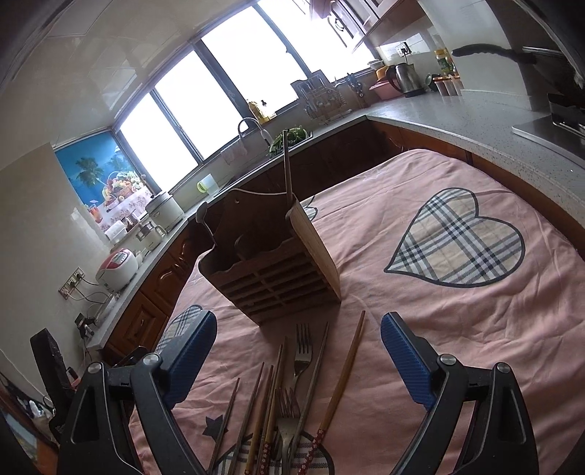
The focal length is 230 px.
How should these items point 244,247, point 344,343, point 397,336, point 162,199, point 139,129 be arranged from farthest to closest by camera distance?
1. point 139,129
2. point 162,199
3. point 244,247
4. point 344,343
5. point 397,336

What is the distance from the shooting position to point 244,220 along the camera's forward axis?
298 mm

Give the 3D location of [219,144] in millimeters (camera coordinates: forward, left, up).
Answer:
(1920, 749, 1033)

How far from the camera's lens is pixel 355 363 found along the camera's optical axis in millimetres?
209

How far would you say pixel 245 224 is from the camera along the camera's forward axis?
0.299m

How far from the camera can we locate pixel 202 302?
49.0 cm

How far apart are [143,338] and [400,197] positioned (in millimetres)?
1239

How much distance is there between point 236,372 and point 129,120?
9.177 feet

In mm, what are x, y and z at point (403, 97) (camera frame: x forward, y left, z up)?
(1082, -681, 990)

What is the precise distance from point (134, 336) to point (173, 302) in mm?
359

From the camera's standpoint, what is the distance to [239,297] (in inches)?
11.94

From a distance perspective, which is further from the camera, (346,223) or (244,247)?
(346,223)

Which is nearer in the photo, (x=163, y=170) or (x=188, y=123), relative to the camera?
(x=188, y=123)

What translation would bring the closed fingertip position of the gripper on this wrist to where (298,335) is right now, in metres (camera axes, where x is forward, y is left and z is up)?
(0.152, 0.000, -0.075)

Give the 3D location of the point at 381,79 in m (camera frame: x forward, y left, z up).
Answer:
(1.185, -0.601, 1.228)

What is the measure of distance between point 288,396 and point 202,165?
2.262 m

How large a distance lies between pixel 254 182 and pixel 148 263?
83.4cm

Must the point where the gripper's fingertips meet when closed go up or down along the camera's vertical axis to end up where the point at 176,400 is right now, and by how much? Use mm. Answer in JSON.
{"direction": "down", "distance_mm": 20}

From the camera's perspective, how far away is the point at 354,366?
208mm

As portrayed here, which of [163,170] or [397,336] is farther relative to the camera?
[163,170]

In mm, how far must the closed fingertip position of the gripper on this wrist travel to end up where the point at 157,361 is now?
84

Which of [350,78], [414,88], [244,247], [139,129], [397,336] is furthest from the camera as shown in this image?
[139,129]

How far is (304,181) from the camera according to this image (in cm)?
134.7

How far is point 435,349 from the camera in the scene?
17.1 cm

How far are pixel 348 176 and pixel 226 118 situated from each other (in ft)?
4.372

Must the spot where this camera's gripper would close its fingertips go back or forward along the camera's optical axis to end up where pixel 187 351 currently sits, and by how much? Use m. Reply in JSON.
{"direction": "back", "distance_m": 0.051}

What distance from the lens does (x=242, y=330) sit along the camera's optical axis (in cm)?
34.7
